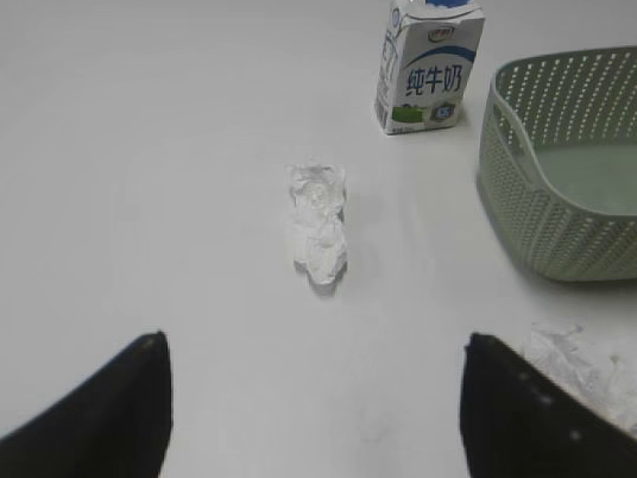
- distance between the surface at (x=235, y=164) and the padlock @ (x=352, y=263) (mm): Padlock not found.
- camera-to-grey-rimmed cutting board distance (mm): No grey-rimmed cutting board in this image.
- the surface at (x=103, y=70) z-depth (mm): 524
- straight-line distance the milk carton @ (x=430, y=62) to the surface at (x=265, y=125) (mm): 143
